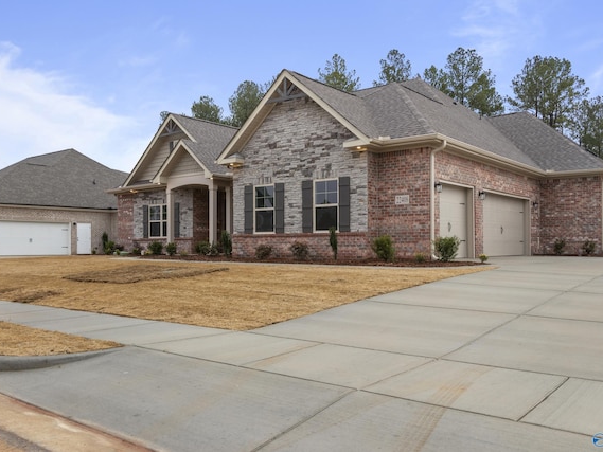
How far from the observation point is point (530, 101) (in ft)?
129

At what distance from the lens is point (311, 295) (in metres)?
10.2

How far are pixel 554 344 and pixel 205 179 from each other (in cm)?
1776

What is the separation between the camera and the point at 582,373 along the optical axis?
16.3ft

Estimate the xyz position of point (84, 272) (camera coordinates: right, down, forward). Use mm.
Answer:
(-6755, 1449, 16048)

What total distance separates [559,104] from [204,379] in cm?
4109

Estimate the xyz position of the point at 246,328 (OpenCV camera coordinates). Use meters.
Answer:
(-0.82, 1.53, 7.66)

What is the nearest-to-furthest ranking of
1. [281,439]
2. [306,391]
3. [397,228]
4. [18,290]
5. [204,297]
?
[281,439]
[306,391]
[204,297]
[18,290]
[397,228]

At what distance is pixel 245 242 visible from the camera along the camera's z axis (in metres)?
19.6

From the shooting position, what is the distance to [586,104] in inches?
1575

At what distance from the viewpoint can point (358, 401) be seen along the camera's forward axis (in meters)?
4.37

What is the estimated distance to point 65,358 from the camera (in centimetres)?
618

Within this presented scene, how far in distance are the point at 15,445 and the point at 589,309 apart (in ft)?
25.7

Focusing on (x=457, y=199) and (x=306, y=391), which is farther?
(x=457, y=199)

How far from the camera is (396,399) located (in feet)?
14.4

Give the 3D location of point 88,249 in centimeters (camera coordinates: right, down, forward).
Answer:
(-1350, 148, 3272)

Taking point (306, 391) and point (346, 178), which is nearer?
point (306, 391)

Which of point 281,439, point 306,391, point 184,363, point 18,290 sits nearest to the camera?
point 281,439

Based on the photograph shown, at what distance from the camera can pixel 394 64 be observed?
131 feet

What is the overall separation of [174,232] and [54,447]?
827 inches

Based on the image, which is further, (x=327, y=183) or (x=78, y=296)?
(x=327, y=183)

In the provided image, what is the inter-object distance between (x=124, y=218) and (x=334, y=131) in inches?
603

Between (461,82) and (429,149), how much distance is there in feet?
78.7
